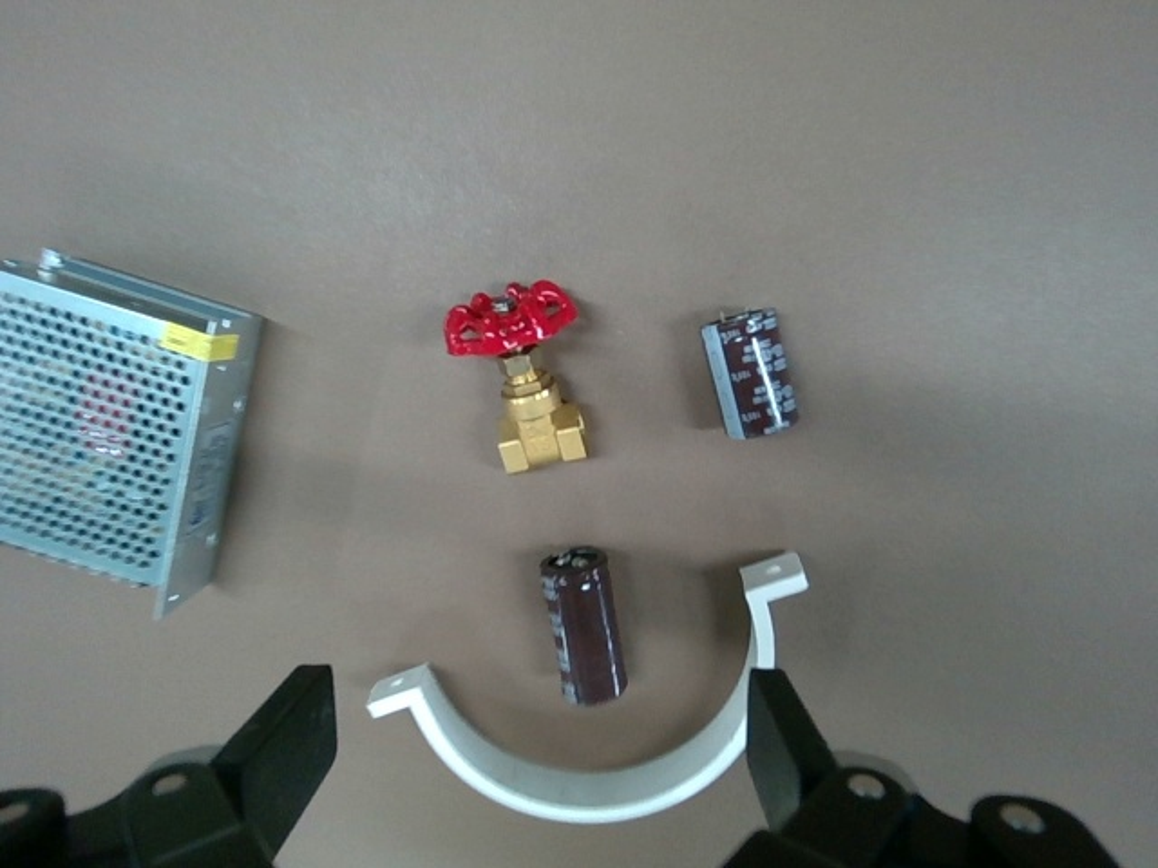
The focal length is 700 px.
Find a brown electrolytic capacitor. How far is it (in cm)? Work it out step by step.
Location: (576, 579)
Opposite edges: (570, 548), (598, 703)
Size in pixels = √((598 − 570)² + (703 − 548)²) = 158 px
Actual size ≈ 6.7 cm
Depth = focal length × actual size ÷ size in pixels = 700 × 6.7 ÷ 158 = 29.7 cm
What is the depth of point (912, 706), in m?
0.321
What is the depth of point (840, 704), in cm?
32.3
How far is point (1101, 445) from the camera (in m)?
0.293
